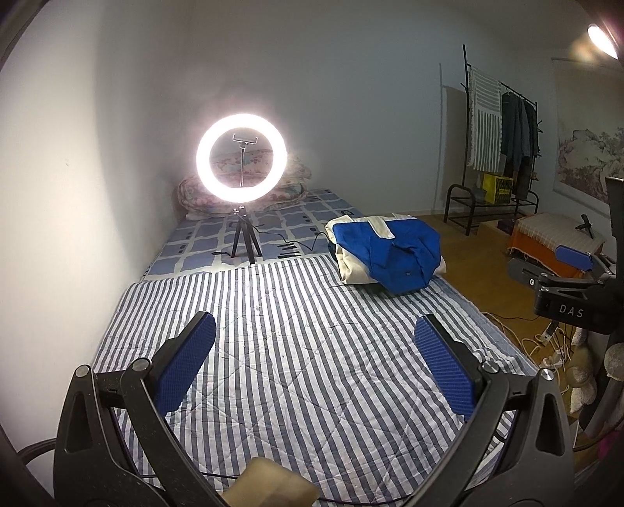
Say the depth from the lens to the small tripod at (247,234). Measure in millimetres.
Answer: 801 mm
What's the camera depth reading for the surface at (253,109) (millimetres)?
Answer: 1500 mm
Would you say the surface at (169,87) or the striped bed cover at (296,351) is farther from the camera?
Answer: the surface at (169,87)
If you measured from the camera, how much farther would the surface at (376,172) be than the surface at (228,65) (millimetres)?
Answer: 720 mm
